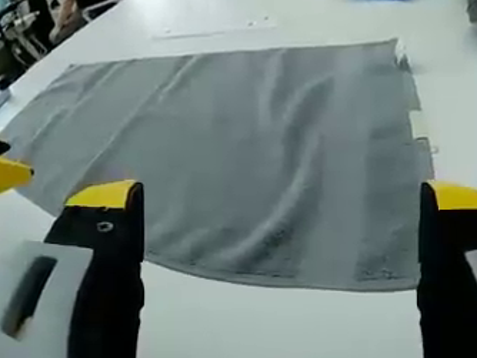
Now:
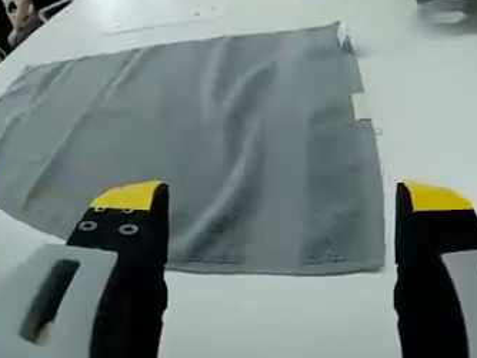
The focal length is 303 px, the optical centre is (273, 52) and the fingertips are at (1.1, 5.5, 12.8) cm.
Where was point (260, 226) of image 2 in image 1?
[316, 240]
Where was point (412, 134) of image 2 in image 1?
[466, 154]
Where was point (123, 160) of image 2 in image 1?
[174, 165]
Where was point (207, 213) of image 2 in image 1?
[264, 225]
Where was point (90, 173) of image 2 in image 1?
[138, 177]
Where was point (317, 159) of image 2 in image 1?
[376, 176]
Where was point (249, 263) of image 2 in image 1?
[303, 277]
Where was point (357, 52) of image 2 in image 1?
[413, 69]
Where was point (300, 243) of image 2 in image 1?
[356, 259]
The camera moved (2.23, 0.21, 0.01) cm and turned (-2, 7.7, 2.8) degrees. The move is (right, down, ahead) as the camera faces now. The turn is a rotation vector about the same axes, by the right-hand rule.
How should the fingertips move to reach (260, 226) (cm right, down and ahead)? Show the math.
Same point in image 1: (316, 240)
Lens distortion: too large to triangulate
Estimated depth ~ 20.1 cm
Right of the camera ~ -0.9 cm
Down from the camera ~ 13.1 cm
From the fingertips = (right, down, depth) - fingertips = (-0.9, 13.1, 20.1) - (1.1, 5.5, 12.8) = (-2.0, 7.6, 7.3) cm
Between the fingers? no
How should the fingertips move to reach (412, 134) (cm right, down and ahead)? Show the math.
Same point in image 1: (466, 154)
Lens distortion: too large to triangulate
Estimated depth ~ 24.5 cm
Right of the camera ~ 12.5 cm
Down from the camera ~ 7.4 cm
From the fingertips = (right, down, depth) - fingertips = (12.5, 7.4, 24.5) - (1.1, 5.5, 12.8) = (11.4, 1.9, 11.7) cm
Between the fingers? no
